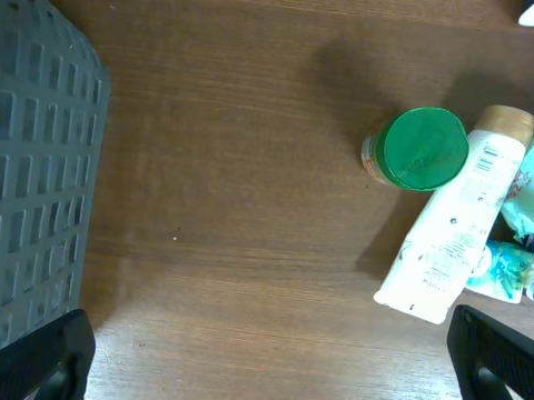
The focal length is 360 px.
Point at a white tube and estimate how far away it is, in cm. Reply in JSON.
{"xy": [439, 255], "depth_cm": 33.7}
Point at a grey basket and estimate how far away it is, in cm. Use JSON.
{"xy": [13, 78], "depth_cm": 21.1}
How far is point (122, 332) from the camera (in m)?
0.391
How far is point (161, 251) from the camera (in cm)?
38.1
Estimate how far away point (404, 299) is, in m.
0.348
